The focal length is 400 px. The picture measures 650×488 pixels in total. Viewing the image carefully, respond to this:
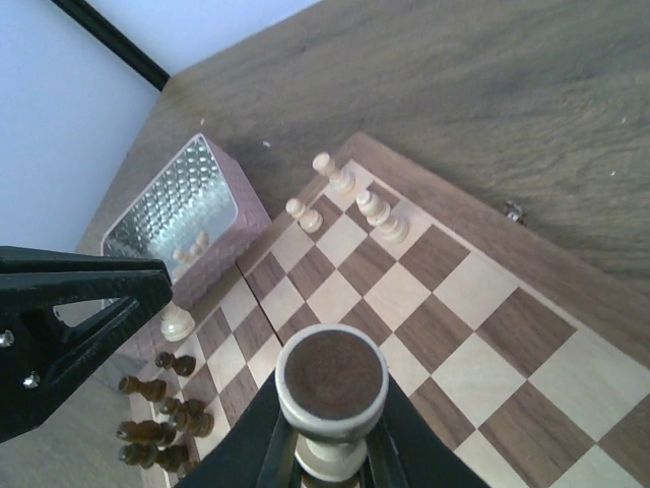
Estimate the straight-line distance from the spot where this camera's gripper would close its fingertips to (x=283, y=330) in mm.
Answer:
167

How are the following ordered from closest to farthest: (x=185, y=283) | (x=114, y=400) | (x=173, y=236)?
(x=185, y=283) → (x=114, y=400) → (x=173, y=236)

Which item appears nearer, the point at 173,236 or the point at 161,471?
the point at 161,471

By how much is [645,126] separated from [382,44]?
9.94 inches

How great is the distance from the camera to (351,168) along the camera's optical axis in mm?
294

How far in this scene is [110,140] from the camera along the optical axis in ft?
2.399

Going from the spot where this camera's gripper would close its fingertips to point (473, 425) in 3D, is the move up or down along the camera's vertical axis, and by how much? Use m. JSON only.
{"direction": "down", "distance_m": 0.044}

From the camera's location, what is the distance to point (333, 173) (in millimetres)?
271

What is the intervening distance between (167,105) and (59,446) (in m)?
0.538

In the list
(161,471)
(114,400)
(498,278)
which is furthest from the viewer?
(114,400)

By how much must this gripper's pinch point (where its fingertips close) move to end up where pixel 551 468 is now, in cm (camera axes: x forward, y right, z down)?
(5.3, 8.5, 5.1)

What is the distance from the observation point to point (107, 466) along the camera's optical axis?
0.341 meters

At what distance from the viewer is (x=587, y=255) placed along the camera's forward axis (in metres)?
0.198

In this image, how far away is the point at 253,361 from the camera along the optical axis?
26.2cm

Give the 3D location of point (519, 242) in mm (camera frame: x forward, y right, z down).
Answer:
(196, 98, -1)

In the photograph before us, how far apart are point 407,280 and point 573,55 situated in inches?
7.37

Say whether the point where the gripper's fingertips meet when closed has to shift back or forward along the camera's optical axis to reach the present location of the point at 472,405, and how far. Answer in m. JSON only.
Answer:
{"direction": "forward", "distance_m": 0.079}

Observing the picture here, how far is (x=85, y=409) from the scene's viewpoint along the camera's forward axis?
1.318 feet

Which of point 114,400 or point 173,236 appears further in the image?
point 173,236

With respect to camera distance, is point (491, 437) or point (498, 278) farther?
point (498, 278)

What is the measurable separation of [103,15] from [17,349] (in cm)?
75.4

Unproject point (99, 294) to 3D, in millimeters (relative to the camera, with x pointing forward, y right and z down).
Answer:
(171, -98, 22)

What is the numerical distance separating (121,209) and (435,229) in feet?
1.693

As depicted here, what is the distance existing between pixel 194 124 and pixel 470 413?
0.537m

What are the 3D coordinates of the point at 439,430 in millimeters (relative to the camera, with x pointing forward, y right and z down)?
(177, 52, 84)

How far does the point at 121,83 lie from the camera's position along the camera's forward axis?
75.1 cm

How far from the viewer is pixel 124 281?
0.578 feet
